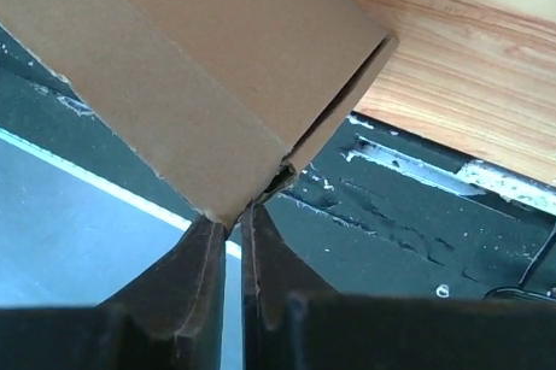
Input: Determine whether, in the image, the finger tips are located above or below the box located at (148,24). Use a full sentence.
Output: The finger tips appear below the box located at (148,24) in the image.
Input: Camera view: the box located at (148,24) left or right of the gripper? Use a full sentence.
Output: To grasp the box located at (148,24), the jaws have to slide left.
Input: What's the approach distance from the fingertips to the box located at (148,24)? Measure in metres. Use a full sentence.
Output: Moving straight along its axis, the tool tip reaches the level of the box located at (148,24) after 0.033 metres.
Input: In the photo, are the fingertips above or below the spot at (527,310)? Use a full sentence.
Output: The fingertips appear above the spot at (527,310) in the photo.
